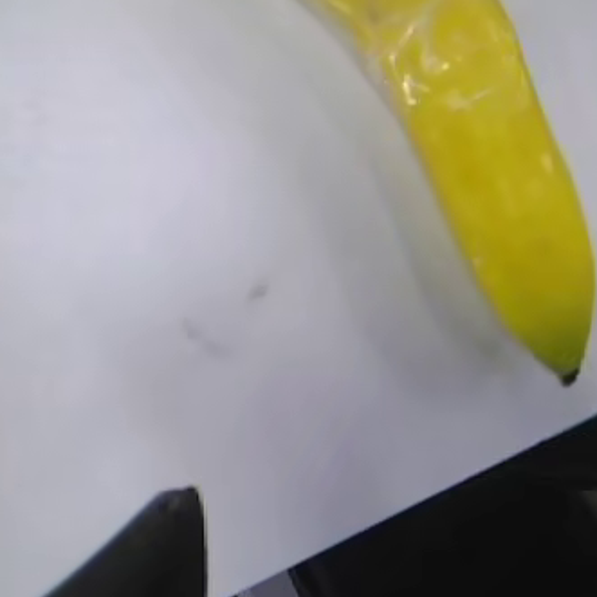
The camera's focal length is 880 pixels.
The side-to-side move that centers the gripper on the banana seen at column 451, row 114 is 0.017 m to the right.
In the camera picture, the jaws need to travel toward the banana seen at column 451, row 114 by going up.
